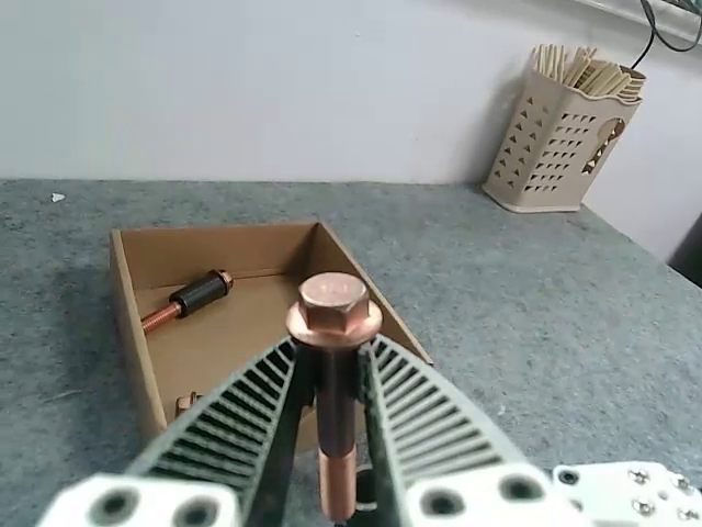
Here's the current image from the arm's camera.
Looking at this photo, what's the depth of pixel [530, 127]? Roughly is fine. approximately 61 centimeters
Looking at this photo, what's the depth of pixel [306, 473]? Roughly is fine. approximately 27 centimeters
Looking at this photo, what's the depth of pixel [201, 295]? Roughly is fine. approximately 33 centimeters
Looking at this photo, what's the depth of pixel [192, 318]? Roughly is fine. approximately 33 centimeters
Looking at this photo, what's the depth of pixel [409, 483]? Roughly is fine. approximately 8 centimeters
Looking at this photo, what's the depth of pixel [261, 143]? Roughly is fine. approximately 49 centimeters
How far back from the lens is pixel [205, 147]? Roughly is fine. approximately 47 centimeters
